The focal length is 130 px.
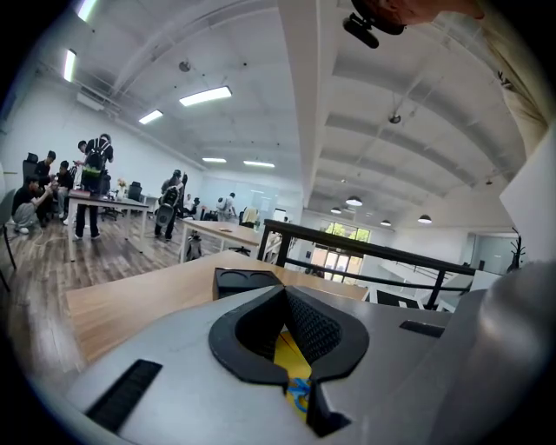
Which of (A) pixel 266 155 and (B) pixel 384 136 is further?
(A) pixel 266 155

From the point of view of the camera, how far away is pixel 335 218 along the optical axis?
5.773 metres

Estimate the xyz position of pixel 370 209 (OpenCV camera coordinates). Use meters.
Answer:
(4.329, -0.569, 5.570)

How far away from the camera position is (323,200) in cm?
585.1

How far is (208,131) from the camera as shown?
3.887 m

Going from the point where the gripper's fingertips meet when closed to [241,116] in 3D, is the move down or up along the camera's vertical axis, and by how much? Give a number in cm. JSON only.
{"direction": "up", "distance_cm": 303.1}

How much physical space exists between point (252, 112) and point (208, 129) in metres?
2.086

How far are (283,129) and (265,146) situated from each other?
129.0cm

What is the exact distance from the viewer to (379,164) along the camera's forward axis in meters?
3.617

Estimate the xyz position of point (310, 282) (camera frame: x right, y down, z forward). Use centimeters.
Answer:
(15.7, 31.2, 63.5)

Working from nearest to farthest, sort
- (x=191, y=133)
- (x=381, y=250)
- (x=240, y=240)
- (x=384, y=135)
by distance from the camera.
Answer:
(x=381, y=250) < (x=240, y=240) < (x=384, y=135) < (x=191, y=133)

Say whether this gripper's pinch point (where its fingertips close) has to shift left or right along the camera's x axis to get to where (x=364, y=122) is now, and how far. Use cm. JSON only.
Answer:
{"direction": "right", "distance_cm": 195.6}

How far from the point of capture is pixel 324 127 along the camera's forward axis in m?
2.822

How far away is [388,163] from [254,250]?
15.947ft

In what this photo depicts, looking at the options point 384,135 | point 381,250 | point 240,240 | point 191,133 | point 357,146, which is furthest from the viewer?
point 191,133

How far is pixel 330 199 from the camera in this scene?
584.5 centimetres

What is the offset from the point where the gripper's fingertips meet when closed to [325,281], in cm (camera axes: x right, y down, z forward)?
(24.5, 28.0, 56.8)

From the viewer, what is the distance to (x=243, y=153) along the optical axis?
5.151 meters

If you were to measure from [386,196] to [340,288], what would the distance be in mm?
6604

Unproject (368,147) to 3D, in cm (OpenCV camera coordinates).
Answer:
(252.6, -212.9, 303.7)

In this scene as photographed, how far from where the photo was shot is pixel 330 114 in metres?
2.440

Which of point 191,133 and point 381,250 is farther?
point 191,133

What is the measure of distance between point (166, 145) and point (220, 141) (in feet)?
6.856

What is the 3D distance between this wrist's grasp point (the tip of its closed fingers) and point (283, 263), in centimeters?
78.9

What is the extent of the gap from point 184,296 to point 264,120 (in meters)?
4.157

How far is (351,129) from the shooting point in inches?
99.28

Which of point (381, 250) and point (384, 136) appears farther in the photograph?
point (384, 136)
